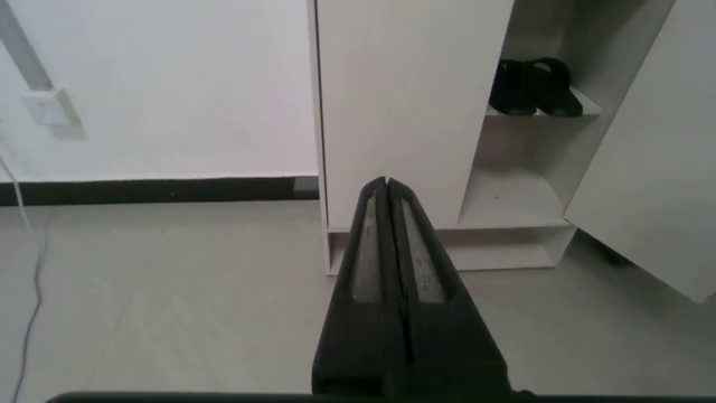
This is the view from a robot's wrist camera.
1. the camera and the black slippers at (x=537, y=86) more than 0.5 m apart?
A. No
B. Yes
B.
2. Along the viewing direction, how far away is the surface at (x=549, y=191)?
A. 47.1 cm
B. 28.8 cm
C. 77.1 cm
C.
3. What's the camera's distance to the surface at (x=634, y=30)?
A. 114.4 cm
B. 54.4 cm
B.
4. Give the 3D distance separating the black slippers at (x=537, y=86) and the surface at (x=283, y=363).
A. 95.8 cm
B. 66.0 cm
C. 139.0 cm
B.
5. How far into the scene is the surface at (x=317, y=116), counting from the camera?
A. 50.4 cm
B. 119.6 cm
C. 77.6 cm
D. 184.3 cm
A.
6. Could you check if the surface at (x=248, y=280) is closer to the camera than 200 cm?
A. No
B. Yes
B.
